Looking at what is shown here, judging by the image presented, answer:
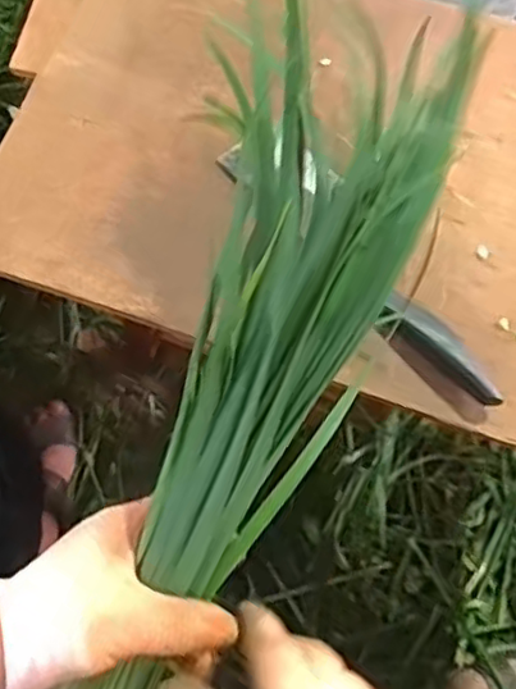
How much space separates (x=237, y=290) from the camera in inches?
14.96

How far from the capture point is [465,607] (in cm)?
93.6

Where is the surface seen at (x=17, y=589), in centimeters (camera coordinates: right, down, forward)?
(-13.0, 12.8, 39.8)

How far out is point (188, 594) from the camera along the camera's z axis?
0.414m

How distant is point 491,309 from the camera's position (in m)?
0.627

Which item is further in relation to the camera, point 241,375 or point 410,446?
point 410,446

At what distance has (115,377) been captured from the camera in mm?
1009

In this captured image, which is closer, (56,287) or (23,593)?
(23,593)

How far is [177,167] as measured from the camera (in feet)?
2.121

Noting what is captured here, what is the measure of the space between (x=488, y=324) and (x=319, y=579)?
1.336 ft

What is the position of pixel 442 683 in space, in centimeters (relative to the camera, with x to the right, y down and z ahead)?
(18.3, 34.5, 88.5)

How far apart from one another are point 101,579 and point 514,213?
462 mm

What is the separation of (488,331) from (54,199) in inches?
14.56

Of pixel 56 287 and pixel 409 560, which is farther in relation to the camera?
pixel 409 560

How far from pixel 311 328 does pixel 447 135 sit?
0.121 m

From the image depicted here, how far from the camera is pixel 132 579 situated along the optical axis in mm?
403

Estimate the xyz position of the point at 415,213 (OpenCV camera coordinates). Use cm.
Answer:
(7.9, -6.9, 38.4)

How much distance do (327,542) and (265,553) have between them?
0.071m

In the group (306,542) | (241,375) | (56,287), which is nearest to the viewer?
(241,375)

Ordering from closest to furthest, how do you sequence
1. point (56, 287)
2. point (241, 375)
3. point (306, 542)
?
point (241, 375) → point (56, 287) → point (306, 542)

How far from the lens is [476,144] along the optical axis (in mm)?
671

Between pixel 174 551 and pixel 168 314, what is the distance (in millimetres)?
227

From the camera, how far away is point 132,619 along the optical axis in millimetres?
394
